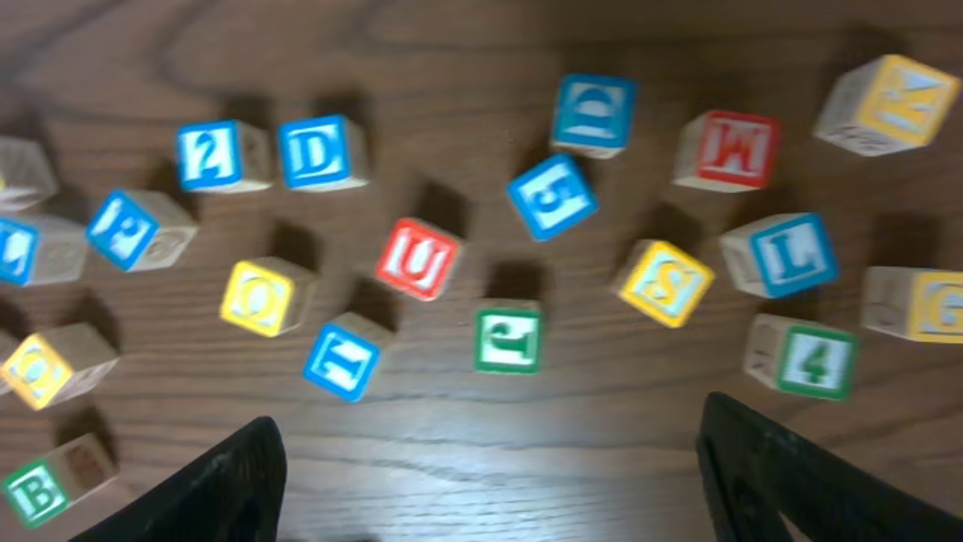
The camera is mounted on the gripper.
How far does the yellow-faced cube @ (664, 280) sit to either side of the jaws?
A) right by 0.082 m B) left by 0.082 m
A)
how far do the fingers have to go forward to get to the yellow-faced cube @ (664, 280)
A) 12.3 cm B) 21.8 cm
A)
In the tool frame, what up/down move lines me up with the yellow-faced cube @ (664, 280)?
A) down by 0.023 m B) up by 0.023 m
A)
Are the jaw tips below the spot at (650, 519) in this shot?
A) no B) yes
A)
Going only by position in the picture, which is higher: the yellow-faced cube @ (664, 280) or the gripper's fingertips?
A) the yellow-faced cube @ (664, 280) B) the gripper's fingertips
A)
